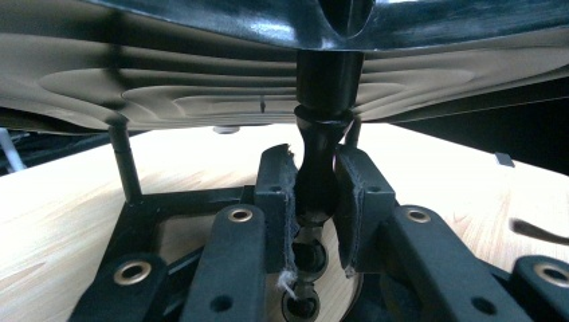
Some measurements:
Where along the depth axis is the black turned post at pixel (324, 86), counting from the camera?
=> 77 mm
Which is the more faraway one, the point at (313, 86) or the point at (114, 306)?
=> the point at (313, 86)
Tell me the distance from the viewpoint to the point at (361, 22).
=> 62 mm
